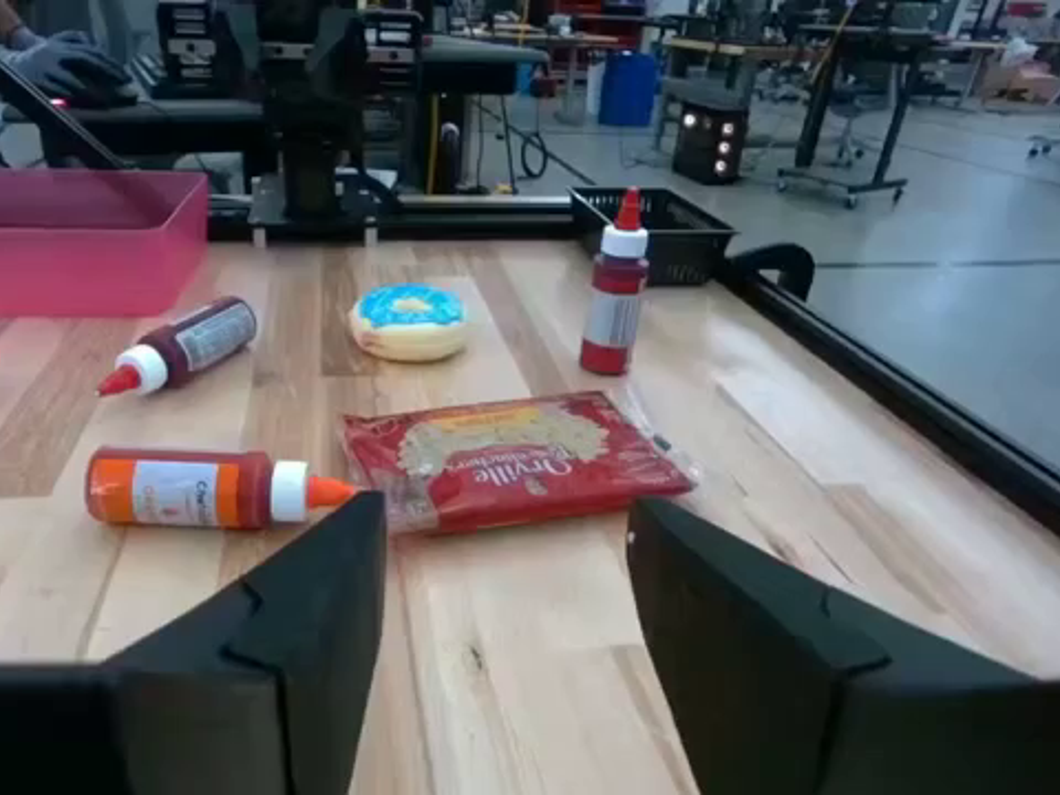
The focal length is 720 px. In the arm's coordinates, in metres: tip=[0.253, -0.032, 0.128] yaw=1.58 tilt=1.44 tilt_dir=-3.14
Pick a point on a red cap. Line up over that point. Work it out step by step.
Red cap: at (626, 221)
Spot straight below the gripper: below the picture
Error right in the picture ~ 0.103 m
Error up in the picture ~ 0.359 m
Picture right, in the arm's axes = (cos(yaw), sin(yaw)) = (cos(1.58), sin(1.58)) = (-0.009, 1.000)
Picture up, in the arm's axes = (-sin(yaw), cos(yaw)) = (-1.000, -0.009)
Move = error right * picture right + error up * picture up = 0.103 * (-0.009, 1.000) + 0.359 * (-1.000, -0.009) = (-0.360, 0.100) m
New position = tip + move = (0.253, -0.032) + (-0.360, 0.100) = (-0.107, 0.068) m
Length of the move = sqrt((-0.360)**2 + 0.100**2) = 0.374 m
Lined up to begin with (within 0.02 m)? 0.374 >= 0.02, so no
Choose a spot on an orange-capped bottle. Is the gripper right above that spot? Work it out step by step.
Orange-capped bottle: at (149, 486)
Spot straight below the gripper: below the picture
Error right in the picture ~ -0.135 m
Error up in the picture ~ 0.169 m
Picture right, in the arm's axes = (cos(yaw), sin(yaw)) = (cos(1.58), sin(1.58)) = (-0.009, 1.000)
Picture up, in the arm's axes = (-sin(yaw), cos(yaw)) = (-1.000, -0.009)
Move = error right * picture right + error up * picture up = -0.135 * (-0.009, 1.000) + 0.169 * (-1.000, -0.009) = (-0.168, -0.137) m
New position = tip + move = (0.253, -0.032) + (-0.168, -0.137) = (0.085, -0.169) m
Length of the move = sqrt((-0.168)**2 + (-0.137)**2) = 0.217 m
Lined up (within 0.02 m)? 0.217 >= 0.02, so no
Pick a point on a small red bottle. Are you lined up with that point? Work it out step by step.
Small red bottle: at (184, 345)
Spot straight below the gripper: below the picture
Error right in the picture ~ -0.164 m
Error up in the picture ~ 0.311 m
Picture right, in the arm's axes = (cos(yaw), sin(yaw)) = (cos(1.58), sin(1.58)) = (-0.009, 1.000)
Picture up, in the arm's axes = (-sin(yaw), cos(yaw)) = (-1.000, -0.009)
Move = error right * picture right + error up * picture up = -0.164 * (-0.009, 1.000) + 0.311 * (-1.000, -0.009) = (-0.310, -0.167) m
New position = tip + move = (0.253, -0.032) + (-0.310, -0.167) = (-0.057, -0.199) m
Length of the move = sqrt((-0.310)**2 + (-0.167)**2) = 0.352 m
Lined up (within 0.02 m)? 0.352 >= 0.02, so no
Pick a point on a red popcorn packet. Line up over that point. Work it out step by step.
Red popcorn packet: at (513, 462)
Spot straight below the gripper: below the picture
Error right in the picture ~ 0.029 m
Error up in the picture ~ 0.214 m
Picture right, in the arm's axes = (cos(yaw), sin(yaw)) = (cos(1.58), sin(1.58)) = (-0.009, 1.000)
Picture up, in the arm's axes = (-sin(yaw), cos(yaw)) = (-1.000, -0.009)
Move = error right * picture right + error up * picture up = 0.029 * (-0.009, 1.000) + 0.214 * (-1.000, -0.009) = (-0.214, 0.027) m
New position = tip + move = (0.253, -0.032) + (-0.214, 0.027) = (0.039, -0.005) m
Length of the move = sqrt((-0.214)**2 + 0.027**2) = 0.216 m
Lined up to begin with (within 0.02 m)? 0.216 >= 0.02, so no
